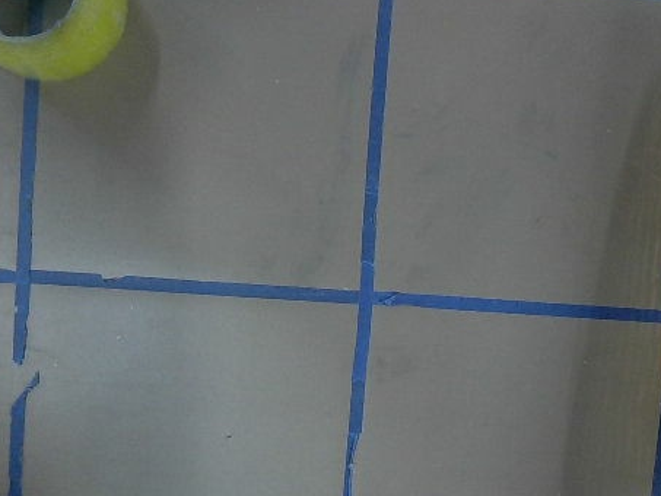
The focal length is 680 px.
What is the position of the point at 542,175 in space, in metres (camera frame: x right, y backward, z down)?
(0.156, -0.494, -0.053)

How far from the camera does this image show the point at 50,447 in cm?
49.6

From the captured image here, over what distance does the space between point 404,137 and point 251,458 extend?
26.0 cm

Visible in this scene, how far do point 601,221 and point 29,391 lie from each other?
17.13 inches

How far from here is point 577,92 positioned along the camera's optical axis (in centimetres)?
49.4

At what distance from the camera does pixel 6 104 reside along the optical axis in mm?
497

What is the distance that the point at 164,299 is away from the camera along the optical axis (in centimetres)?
49.5

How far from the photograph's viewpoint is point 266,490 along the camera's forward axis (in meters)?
0.495

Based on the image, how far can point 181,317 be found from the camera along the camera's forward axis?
495 millimetres

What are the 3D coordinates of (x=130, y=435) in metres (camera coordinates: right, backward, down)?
(-0.145, -0.495, 0.136)

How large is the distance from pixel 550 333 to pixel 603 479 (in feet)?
0.394

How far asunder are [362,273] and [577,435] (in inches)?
8.02

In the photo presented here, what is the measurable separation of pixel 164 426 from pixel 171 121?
0.720 ft

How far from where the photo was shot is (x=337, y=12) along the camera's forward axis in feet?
1.621

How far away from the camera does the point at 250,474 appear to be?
495 millimetres

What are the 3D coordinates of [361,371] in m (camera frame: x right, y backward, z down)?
(0.023, -0.494, 0.091)

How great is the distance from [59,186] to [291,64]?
18.5cm

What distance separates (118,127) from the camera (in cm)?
49.6
